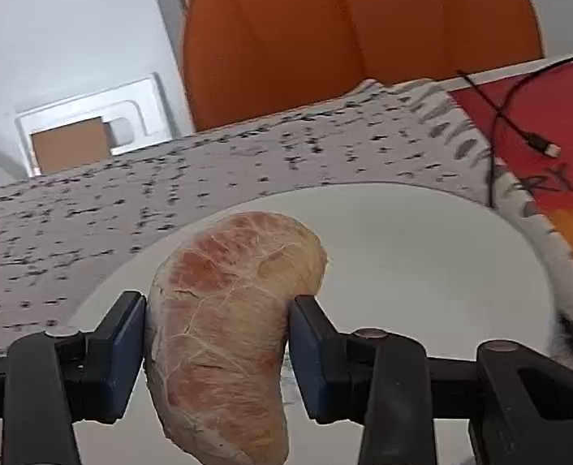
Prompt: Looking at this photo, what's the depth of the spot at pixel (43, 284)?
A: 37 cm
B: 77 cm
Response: A

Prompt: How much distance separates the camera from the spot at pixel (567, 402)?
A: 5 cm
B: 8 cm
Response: B

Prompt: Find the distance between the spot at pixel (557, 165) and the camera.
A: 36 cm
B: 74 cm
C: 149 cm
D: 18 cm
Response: A

